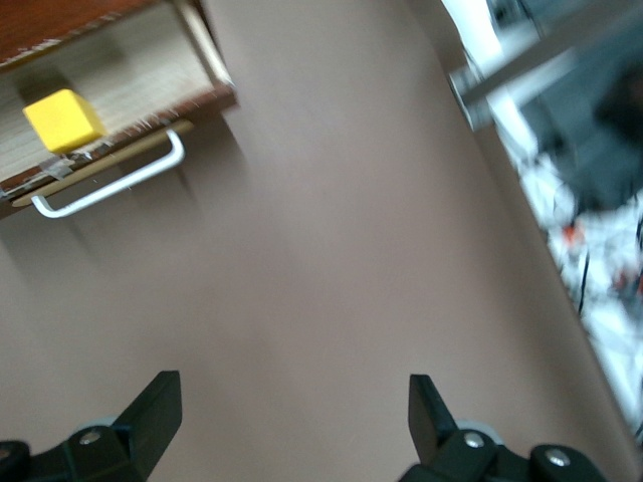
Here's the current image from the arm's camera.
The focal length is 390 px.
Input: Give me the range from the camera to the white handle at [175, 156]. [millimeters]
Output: around 437 millimeters
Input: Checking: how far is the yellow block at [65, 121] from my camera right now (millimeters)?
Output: around 395 millimeters
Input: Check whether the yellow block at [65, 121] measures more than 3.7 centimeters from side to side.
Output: yes
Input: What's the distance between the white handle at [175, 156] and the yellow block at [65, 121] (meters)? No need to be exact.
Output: around 0.11 meters
